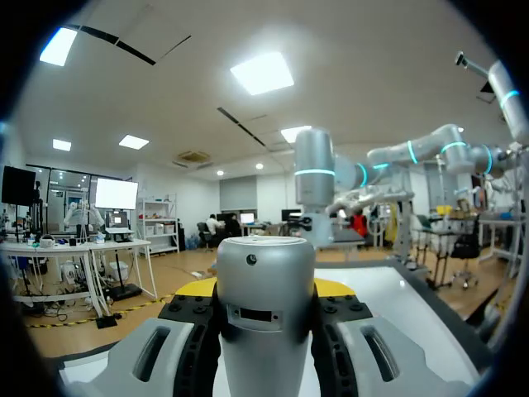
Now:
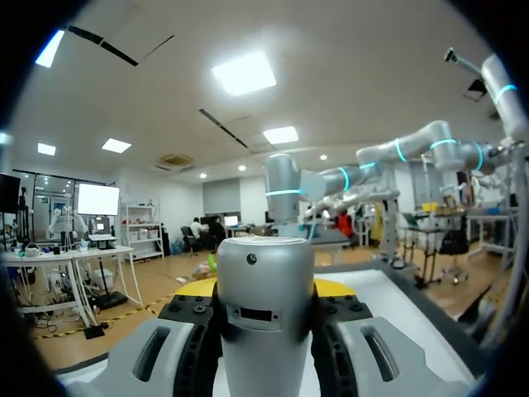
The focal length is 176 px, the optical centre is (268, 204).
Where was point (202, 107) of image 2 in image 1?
[220, 105]
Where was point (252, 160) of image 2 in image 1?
[269, 158]
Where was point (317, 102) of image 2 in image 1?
[334, 102]
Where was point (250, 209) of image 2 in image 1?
[267, 207]
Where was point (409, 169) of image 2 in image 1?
[424, 170]
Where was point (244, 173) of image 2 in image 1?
[261, 171]
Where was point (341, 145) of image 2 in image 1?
[358, 145]
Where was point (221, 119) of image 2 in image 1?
[239, 117]
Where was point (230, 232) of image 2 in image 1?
[246, 229]
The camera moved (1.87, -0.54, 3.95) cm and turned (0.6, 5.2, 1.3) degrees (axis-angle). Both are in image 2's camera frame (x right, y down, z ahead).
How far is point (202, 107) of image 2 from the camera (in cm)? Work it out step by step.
Same point in image 1: (220, 105)
Lens distortion: too large to triangulate
Depth ≈ 215.3 cm
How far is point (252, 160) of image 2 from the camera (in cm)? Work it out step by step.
Same point in image 1: (269, 158)
Lens distortion: small
Without the rotation = (269, 158) rotated by (-0.6, -5.2, -1.3) degrees = (252, 160)
Parallax in x = 252 - 252 = 0 px, too small to triangulate
Depth ≈ 450.2 cm
